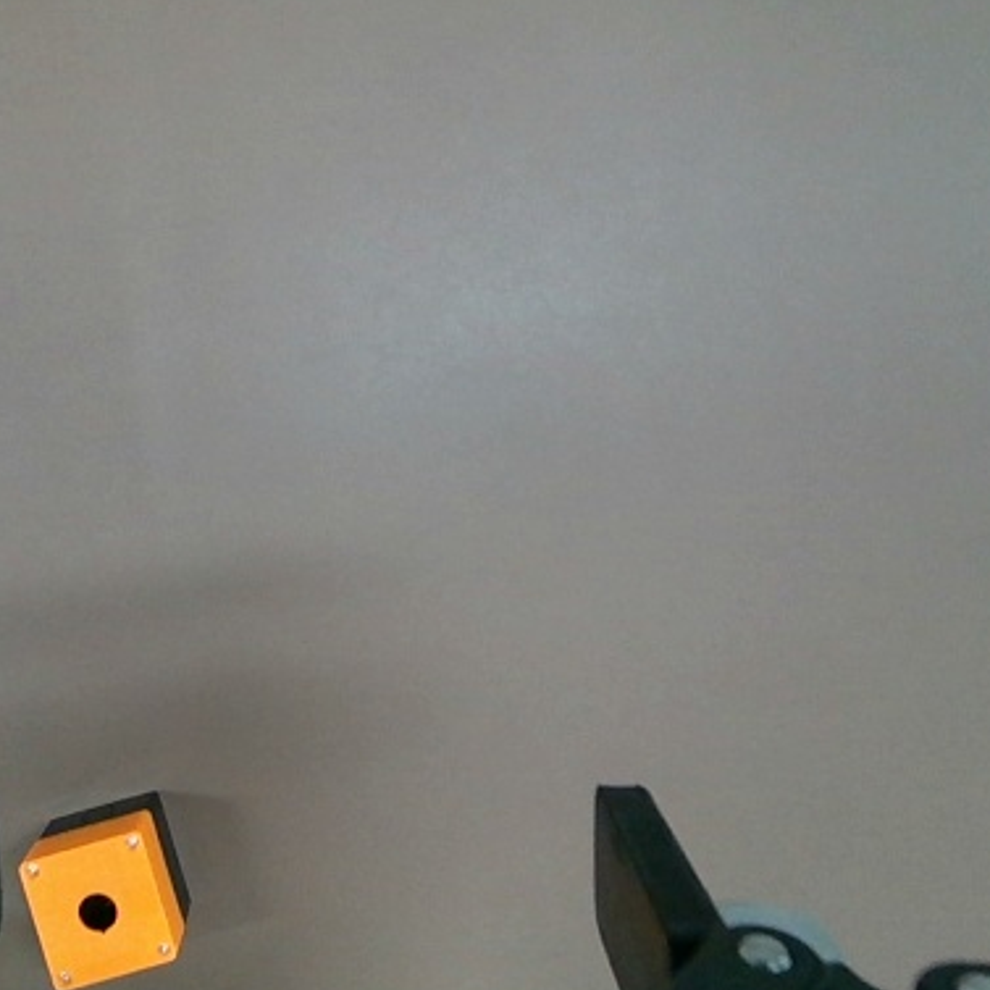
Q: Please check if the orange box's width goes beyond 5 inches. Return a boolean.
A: False
